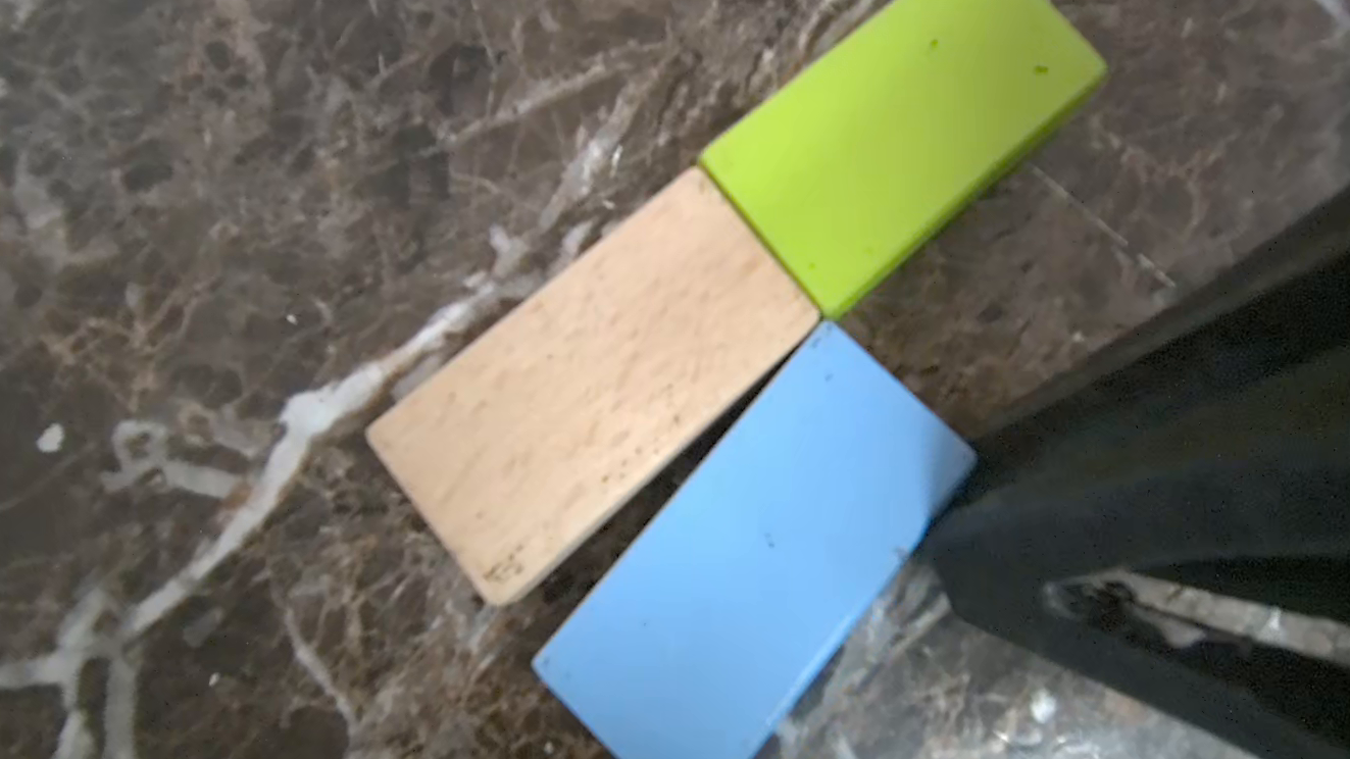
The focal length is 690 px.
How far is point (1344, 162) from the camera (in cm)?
12.3
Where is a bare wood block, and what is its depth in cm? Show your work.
Pixel: (573, 399)
Edge pixels: (430, 523), (766, 249)
Apparent size = √((766 − 430)² + (523 − 249)²) = 434 px
Physical size ≈ 5.9 cm
Depth = focal length × physical size ÷ apparent size = 690 × 5.9 ÷ 434 = 9.4 cm
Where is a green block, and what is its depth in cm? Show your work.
Pixel: (866, 153)
Edge pixels: (841, 42), (973, 198)
Apparent size = √((973 − 841)² + (198 − 42)²) = 204 px
Physical size ≈ 3.0 cm
Depth = focal length × physical size ÷ apparent size = 690 × 3.0 ÷ 204 = 10.1 cm
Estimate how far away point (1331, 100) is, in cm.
12.5
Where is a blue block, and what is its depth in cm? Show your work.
Pixel: (709, 624)
Edge pixels: (609, 749), (911, 395)
Apparent size = √((911 − 609)² + (749 − 395)²) = 465 px
Physical size ≈ 6.0 cm
Depth = focal length × physical size ÷ apparent size = 690 × 6.0 ÷ 465 = 8.9 cm
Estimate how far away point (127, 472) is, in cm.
10.4
